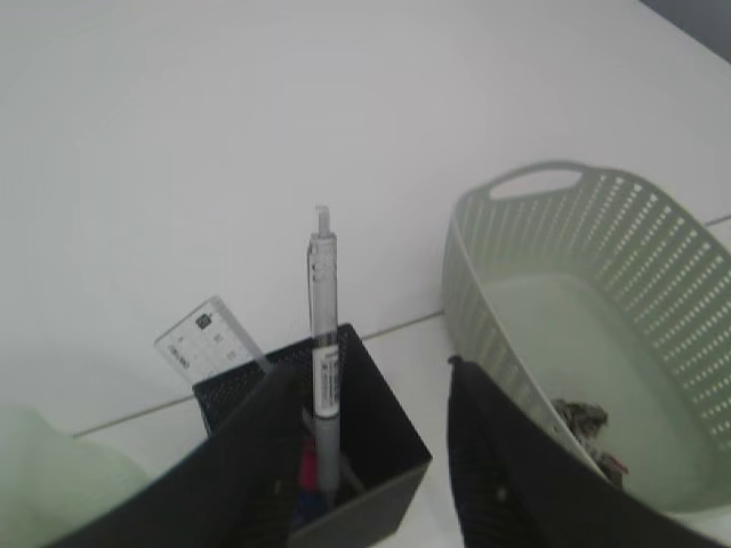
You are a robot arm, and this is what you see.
Select farther or closer: relative to the camera, which way must the sage-green basket seen at (587, 288) move to reach the pen seen at (323, 242)?
a) closer b) farther
a

Which way must the sage-green basket seen at (587, 288) move to be centred horizontally in the photo, right or left?
a) right b) left
b

In image coordinates, is the sage-green basket seen at (587, 288) located right or left of the pen seen at (323, 242)?
a) left b) right
b

